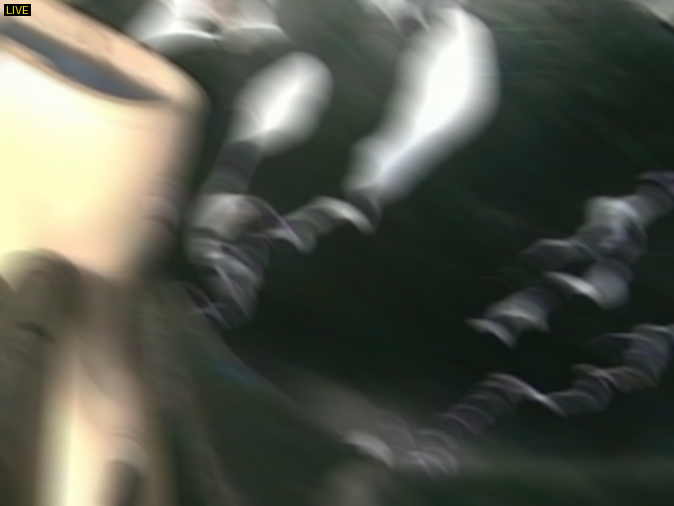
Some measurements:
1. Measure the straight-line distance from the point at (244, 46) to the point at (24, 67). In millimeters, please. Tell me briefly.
approx 29 mm
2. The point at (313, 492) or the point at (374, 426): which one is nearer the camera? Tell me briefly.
Pretty sure it's the point at (313, 492).
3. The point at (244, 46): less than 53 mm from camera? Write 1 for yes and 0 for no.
0
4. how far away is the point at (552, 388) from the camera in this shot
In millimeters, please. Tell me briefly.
128 mm.
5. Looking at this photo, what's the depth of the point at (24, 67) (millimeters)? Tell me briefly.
128 mm, roughly.
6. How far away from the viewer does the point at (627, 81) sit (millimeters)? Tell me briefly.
About 110 mm from the camera.
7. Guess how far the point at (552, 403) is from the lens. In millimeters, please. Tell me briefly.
Close to 129 mm.
